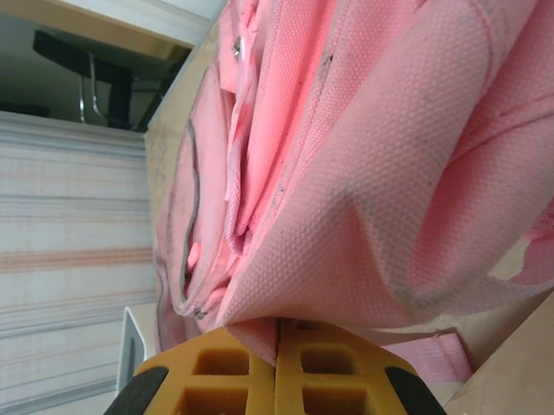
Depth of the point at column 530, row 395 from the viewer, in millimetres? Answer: The point at column 530, row 395 sits about 152mm away.
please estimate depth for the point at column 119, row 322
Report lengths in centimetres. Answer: Approximately 62.6cm.
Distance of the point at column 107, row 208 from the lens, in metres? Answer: I'd say 0.671m.
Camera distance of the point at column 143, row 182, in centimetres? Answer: Close to 73.0cm.
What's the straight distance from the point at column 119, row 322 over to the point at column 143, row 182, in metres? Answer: Just about 0.284m.
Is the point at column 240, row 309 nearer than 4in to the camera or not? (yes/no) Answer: yes
